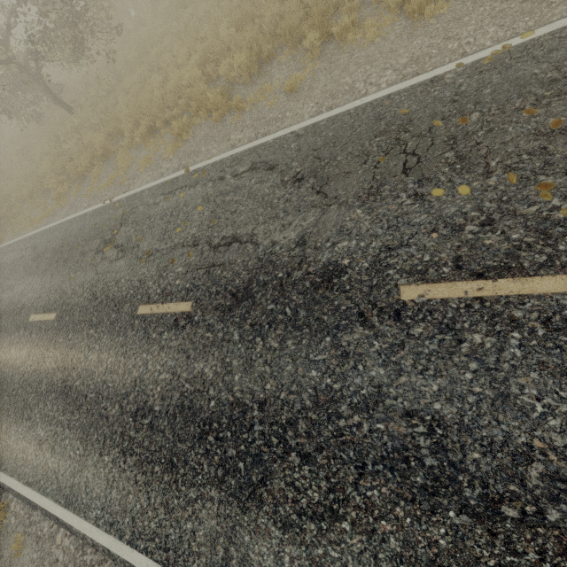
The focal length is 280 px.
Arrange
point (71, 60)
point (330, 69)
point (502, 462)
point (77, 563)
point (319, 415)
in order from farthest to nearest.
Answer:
point (71, 60)
point (330, 69)
point (77, 563)
point (319, 415)
point (502, 462)

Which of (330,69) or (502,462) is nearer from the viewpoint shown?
(502,462)

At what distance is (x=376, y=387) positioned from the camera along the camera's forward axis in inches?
123

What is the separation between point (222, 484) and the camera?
3662 millimetres

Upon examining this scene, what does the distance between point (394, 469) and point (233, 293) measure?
3.15 meters

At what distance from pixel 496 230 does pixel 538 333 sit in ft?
3.75

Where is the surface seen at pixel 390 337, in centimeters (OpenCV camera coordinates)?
(122, 61, 325)

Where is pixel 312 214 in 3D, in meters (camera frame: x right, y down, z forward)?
(0.45, -1.08, 4.45)

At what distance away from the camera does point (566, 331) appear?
254cm

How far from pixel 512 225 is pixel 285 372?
122 inches

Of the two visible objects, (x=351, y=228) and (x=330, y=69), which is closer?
(x=351, y=228)

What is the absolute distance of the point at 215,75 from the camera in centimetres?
862

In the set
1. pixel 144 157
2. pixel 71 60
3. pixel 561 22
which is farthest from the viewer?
pixel 71 60

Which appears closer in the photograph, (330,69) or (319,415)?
(319,415)

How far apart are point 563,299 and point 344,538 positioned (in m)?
3.13

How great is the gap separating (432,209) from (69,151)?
14.7 m

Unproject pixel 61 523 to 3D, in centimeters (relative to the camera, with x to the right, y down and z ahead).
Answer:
(-389, 420, 497)

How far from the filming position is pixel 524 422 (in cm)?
247

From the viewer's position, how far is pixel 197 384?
4.38m

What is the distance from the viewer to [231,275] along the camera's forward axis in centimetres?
483

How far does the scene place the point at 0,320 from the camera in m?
9.21

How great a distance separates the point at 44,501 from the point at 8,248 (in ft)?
36.7

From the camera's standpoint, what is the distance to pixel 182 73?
8.72 metres
